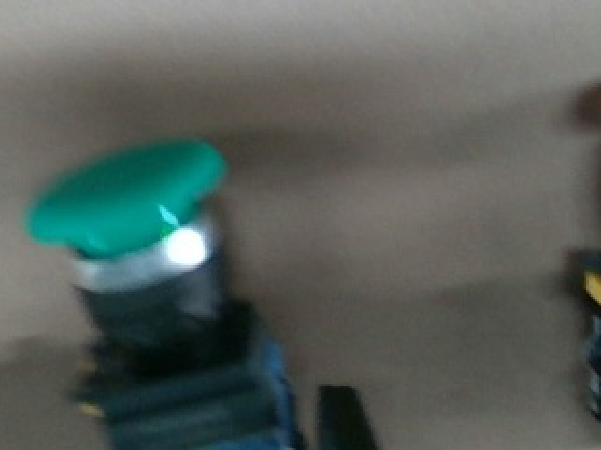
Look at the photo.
Compute the depth of the spot at pixel <546, 376> in camera coordinates. Use cm. Roughly is fine. Leave out the unit.
18
Say the depth of the spot at pixel <485, 227>. Use cm. Roughly is fine. Leave out the unit.
17
Using depth, how far is the spot at pixel <376, 195> from the spot at pixel <179, 173> in cm? Roughly is fine. Leave out the unit.
4
the spot at pixel <548, 231> further than 40 cm from cam
(Y/N)
N.
What depth would a depth sensor at the camera report for the spot at pixel <179, 173> in cm? Roughly is fine. Leave out the unit.
15
Is the spot at pixel <376, 195> more distant from the camera than 7.7 cm? (Y/N)
Y.
Next, the distance between the spot at pixel <189, 42> and the spot at pixel <546, 376>. Use cm. Roughly is fine. Leave out the unit.
10
Tell me how far it is between the spot at pixel <485, 227> and the spot at pixel <135, 262>. Use cm. Roughly is fine. Leave out the unit.
7
